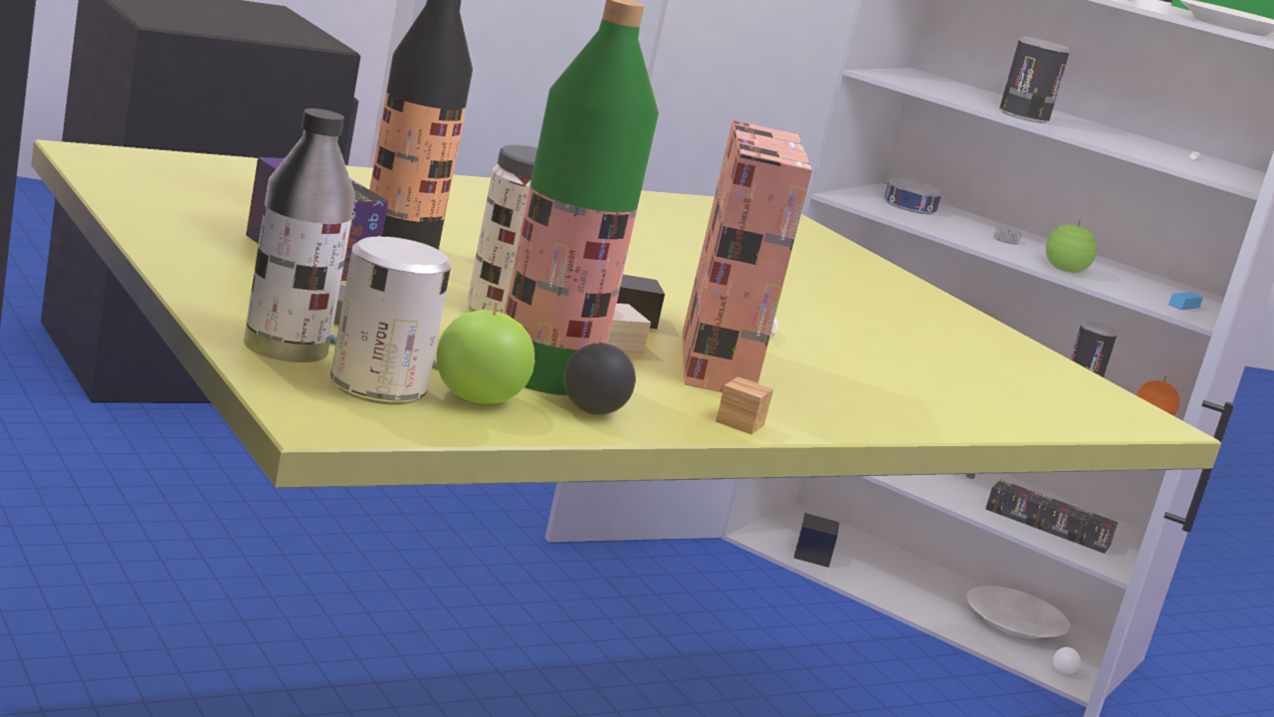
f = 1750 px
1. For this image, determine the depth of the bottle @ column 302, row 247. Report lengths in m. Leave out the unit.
1.31
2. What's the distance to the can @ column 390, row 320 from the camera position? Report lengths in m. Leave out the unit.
1.27
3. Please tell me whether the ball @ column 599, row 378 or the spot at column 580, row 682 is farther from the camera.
spot at column 580, row 682
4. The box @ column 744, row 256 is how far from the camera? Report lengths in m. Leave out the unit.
1.46
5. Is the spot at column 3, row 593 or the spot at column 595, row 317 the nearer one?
spot at column 595, row 317
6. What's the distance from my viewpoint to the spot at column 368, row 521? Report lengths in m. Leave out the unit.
2.61
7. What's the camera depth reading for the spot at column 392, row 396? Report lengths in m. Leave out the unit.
1.30
